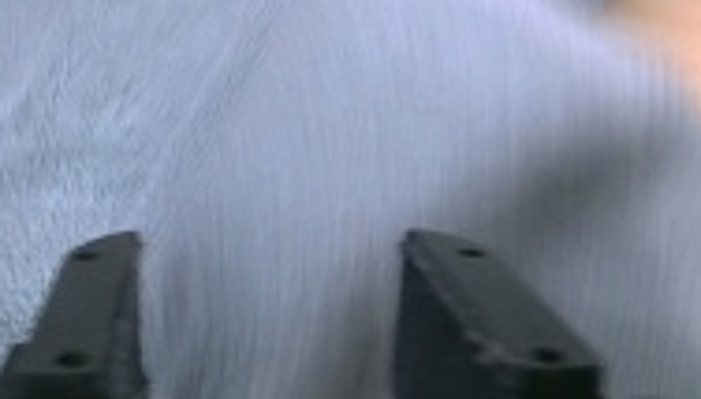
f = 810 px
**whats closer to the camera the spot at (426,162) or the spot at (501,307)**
The spot at (501,307)

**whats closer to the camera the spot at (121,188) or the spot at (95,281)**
The spot at (95,281)

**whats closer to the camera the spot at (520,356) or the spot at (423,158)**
The spot at (520,356)

